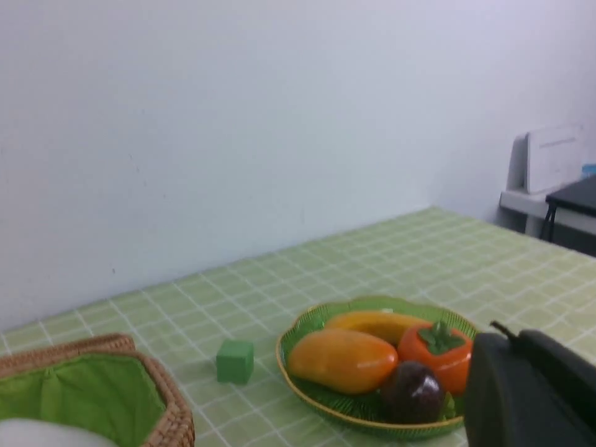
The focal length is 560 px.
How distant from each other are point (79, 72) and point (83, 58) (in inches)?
0.69

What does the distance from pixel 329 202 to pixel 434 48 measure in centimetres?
33.6

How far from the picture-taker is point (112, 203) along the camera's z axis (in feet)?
2.575

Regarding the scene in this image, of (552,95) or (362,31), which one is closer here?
(362,31)

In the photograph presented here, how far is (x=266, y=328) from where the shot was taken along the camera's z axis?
73.1 cm

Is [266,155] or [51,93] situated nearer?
[51,93]

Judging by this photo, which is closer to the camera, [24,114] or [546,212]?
[24,114]

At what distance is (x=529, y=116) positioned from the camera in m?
1.253

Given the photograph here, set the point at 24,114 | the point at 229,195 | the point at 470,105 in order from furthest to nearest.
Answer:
the point at 470,105 > the point at 229,195 > the point at 24,114

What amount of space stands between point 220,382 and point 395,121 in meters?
0.601

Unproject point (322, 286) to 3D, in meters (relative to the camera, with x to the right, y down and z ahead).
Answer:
(0.037, 0.096, 0.849)

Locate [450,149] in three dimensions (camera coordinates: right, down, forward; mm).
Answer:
(307, -148, 1138)

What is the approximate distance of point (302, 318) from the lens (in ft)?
2.268

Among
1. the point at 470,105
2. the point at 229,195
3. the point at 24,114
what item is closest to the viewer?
the point at 24,114

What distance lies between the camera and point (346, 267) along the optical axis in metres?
0.917

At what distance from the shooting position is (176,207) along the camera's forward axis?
84.0 centimetres

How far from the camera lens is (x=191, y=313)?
30.40 inches

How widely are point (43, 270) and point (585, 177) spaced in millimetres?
1267

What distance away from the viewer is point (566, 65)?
1.269m

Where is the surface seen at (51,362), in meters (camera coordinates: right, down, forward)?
(-0.204, 0.115, 0.461)

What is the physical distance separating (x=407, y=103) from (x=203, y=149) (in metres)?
0.406

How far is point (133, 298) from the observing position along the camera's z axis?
0.812m

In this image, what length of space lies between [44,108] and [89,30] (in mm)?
111
